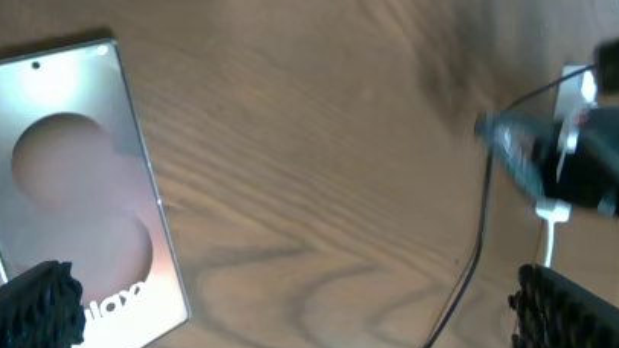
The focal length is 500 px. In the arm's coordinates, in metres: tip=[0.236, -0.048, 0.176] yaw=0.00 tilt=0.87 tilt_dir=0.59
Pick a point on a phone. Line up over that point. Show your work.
Phone: pixel (38, 107)
Where the gripper would land: (26, 181)
Error right in the picture ≈ 0.003 m
Error up in the picture ≈ 0.034 m
Picture right, in the arm's axes = (cos(yaw), sin(yaw)) = (cos(0.00), sin(0.00)) = (1.000, 0.000)
Picture up, in the arm's axes = (-sin(yaw), cos(yaw)) = (0.000, 1.000)
Move = error right × picture right + error up × picture up = 0.003 × (1.000, 0.000) + 0.034 × (0.000, 1.000) = (0.003, 0.034) m
Target = tip + move = (0.236, -0.048) + (0.003, 0.034) = (0.239, -0.014) m
Distance to move = √(0.003² + 0.034²) = 0.034 m
Lined up to begin with (within 0.02 m)? 0.034 ≥ 0.02, so no
